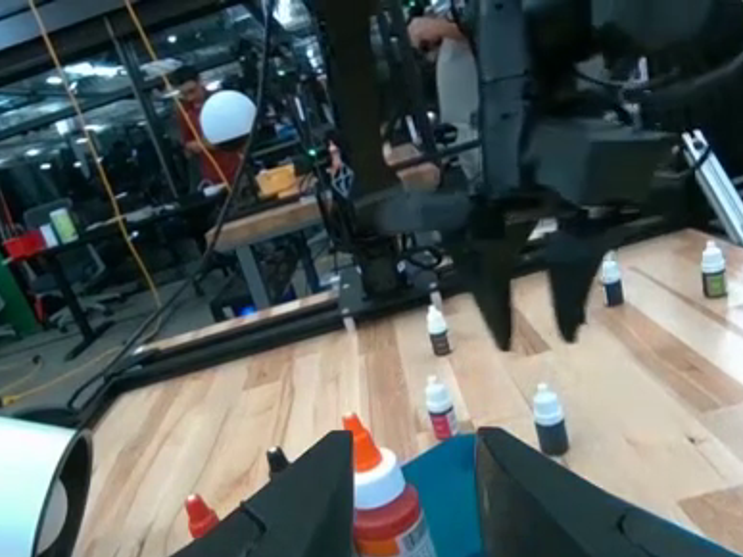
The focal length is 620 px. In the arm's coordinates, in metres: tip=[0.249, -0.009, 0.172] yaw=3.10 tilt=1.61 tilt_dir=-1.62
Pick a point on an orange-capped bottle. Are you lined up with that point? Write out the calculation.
Orange-capped bottle: at (394, 538)
Where the gripper would land, going straight down: below the image
Gap right in the image ≈ -0.028 m
Gap up in the image ≈ 0.139 m
Image right, in the arm's axes = (cos(yaw), sin(yaw)) = (cos(3.10), sin(3.10)) = (-0.999, 0.042)
Image up, in the arm's axes = (-sin(yaw), cos(yaw)) = (-0.042, -0.999)
Move = gap right · image right + gap up · image up = -0.028 · (-0.999, 0.042) + 0.139 · (-0.042, -0.999) = (0.022, -0.140) m
New position = tip + move = (0.249, -0.009) + (0.022, -0.140) = (0.271, -0.149) m
Length of the move = √(0.022² + (-0.140)²) = 0.142 m
Lined up (within 0.02 m)? 0.142 ≥ 0.02, so no
